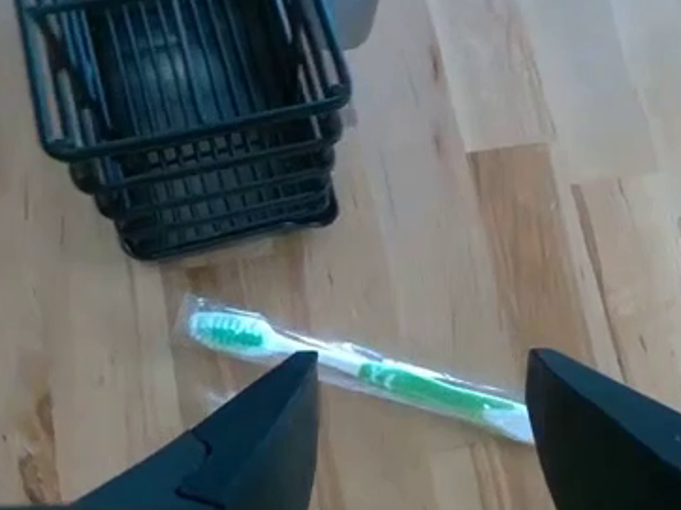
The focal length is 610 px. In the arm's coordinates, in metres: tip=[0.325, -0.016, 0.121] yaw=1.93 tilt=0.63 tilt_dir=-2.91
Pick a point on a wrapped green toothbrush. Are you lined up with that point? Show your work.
Wrapped green toothbrush: pixel (360, 373)
Spot straight below the gripper: (371, 405)
Offset right in the picture ≈ -0.004 m
Offset up in the picture ≈ 0.011 m
Picture right, in the arm's axes = (cos(yaw), sin(yaw)) = (cos(1.93), sin(1.93)) = (-0.352, 0.936)
Picture up, in the arm's axes = (-sin(yaw), cos(yaw)) = (-0.936, -0.352)
Move = offset right * picture right + offset up * picture up = -0.004 * (-0.352, 0.936) + 0.011 * (-0.936, -0.352) = (-0.009, -0.008) m
Target = tip + move = (0.325, -0.016) + (-0.009, -0.008) = (0.316, -0.024) m
Length of the move = sqrt((-0.009)^2 + (-0.008)^2) = 0.012 m
Lined up (within 0.02 m)? 0.012 < 0.02, so yes
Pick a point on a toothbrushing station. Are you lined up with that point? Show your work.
Toothbrushing station: pixel (175, 89)
Spot straight below the gripper: (371, 405)
Offset right in the picture ≈ -0.080 m
Offset up in the picture ≈ 0.123 m
Picture right, in the arm's axes = (cos(yaw), sin(yaw)) = (cos(1.93), sin(1.93)) = (-0.352, 0.936)
Picture up, in the arm's axes = (-sin(yaw), cos(yaw)) = (-0.936, -0.352)
Move = offset right * picture right + offset up * picture up = -0.080 * (-0.352, 0.936) + 0.123 * (-0.936, -0.352) = (-0.087, -0.118) m
Target = tip + move = (0.325, -0.016) + (-0.087, -0.118) = (0.238, -0.134) m
Length of the move = sqrt((-0.087)^2 + (-0.118)^2) = 0.147 m
Lined up (within 0.02 m)? 0.147 >= 0.02, so no
